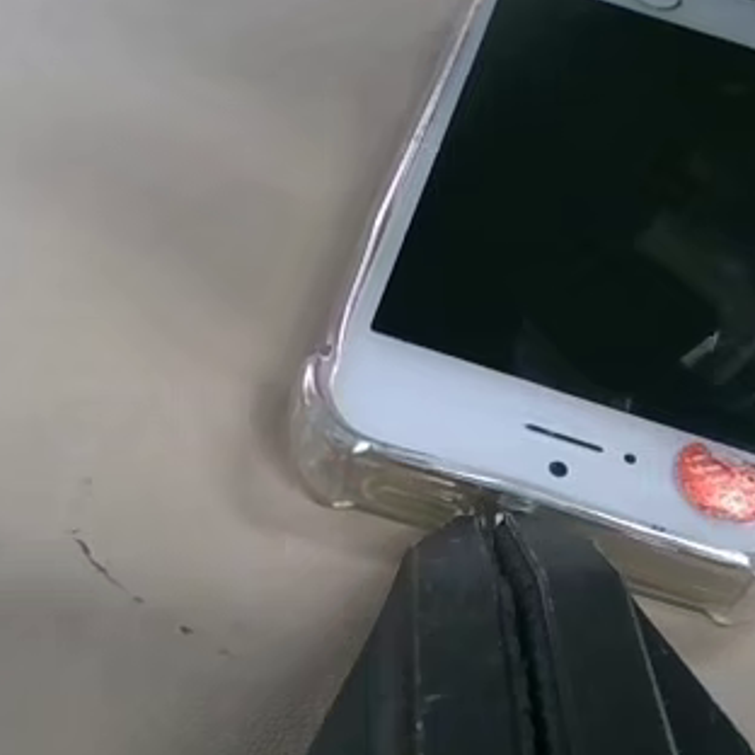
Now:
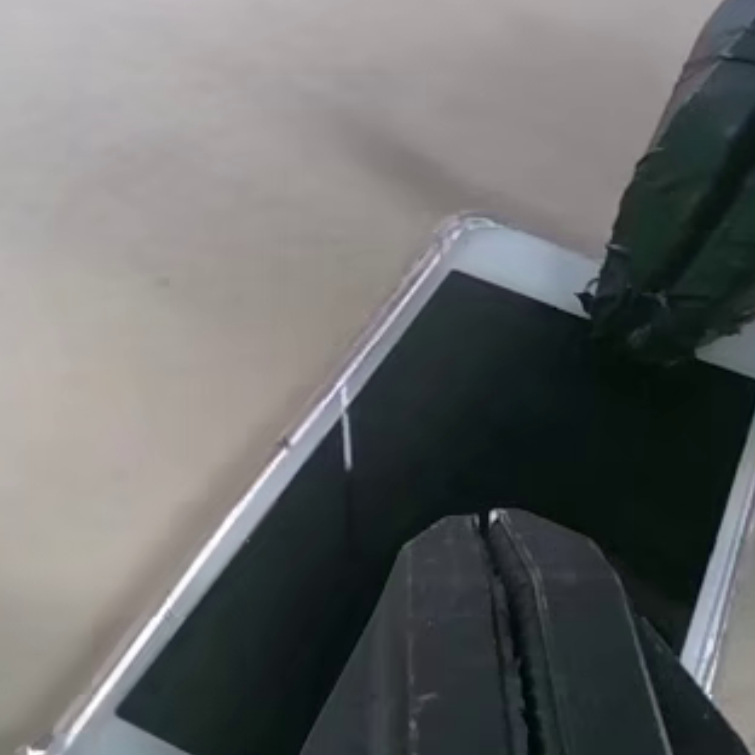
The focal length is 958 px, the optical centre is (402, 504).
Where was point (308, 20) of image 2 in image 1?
out of view
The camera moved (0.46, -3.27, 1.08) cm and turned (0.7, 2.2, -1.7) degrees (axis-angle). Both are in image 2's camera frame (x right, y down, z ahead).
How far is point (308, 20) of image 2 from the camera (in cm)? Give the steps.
Same point in image 1: out of view, so can't triangulate
Depth by eye ≈ 20.1 cm
